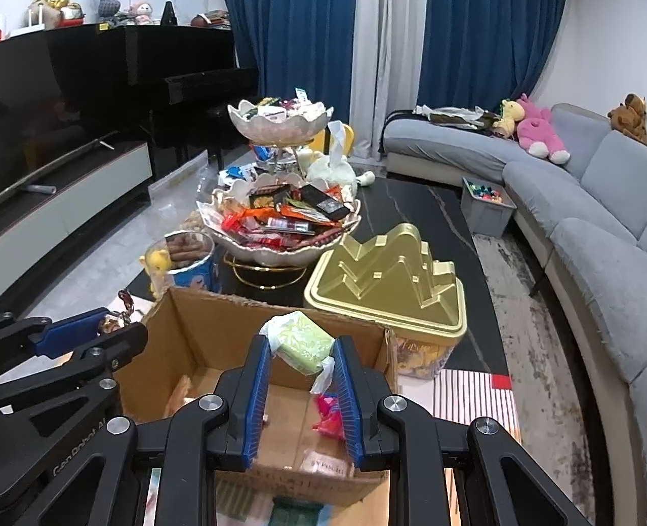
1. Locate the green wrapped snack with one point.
(301, 340)
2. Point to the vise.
No vise in view, so I can't say.
